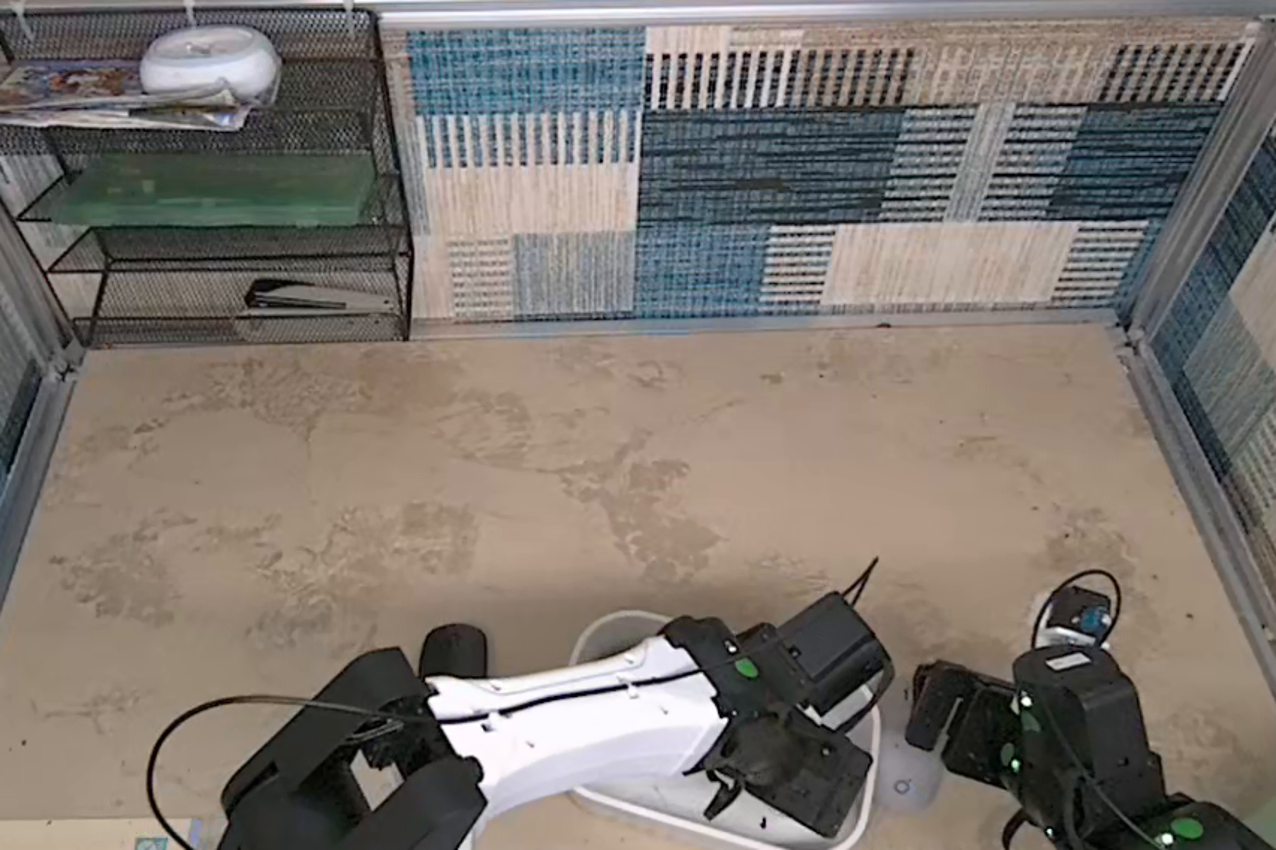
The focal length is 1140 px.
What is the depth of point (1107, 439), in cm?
114.1
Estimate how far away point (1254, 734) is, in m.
0.94
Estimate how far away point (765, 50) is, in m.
1.02
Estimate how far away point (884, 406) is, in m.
1.16
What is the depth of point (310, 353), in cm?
121.1
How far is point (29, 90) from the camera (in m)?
0.93
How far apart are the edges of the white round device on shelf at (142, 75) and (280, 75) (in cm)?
10.8
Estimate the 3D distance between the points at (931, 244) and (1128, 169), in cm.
19.7
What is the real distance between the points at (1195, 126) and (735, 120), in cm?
44.3
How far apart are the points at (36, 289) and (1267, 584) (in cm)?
117.4
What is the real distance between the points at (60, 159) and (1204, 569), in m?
1.13
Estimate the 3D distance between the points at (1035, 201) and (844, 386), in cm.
26.8
